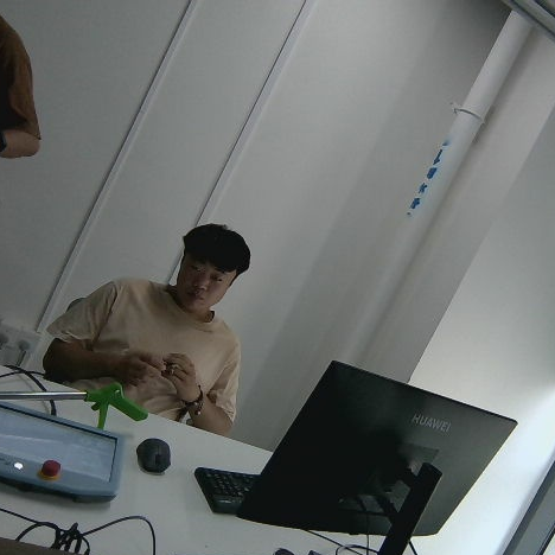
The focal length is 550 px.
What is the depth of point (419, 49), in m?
2.66
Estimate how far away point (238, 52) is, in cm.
242.2
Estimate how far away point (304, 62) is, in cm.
251.3
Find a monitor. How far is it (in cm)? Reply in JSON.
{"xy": [362, 457], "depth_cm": 96.4}
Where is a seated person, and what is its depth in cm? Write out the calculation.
Pixel: (165, 345)
Edge pixels: (69, 307), (232, 331)
Apparent span = sqrt((232 - 69)**2 + (331 - 307)**2) = 165 px
Real span ~ 50.0 cm
Distance = focal length * real span / apparent span = 550 * 50.0 / 165 = 166.7 cm
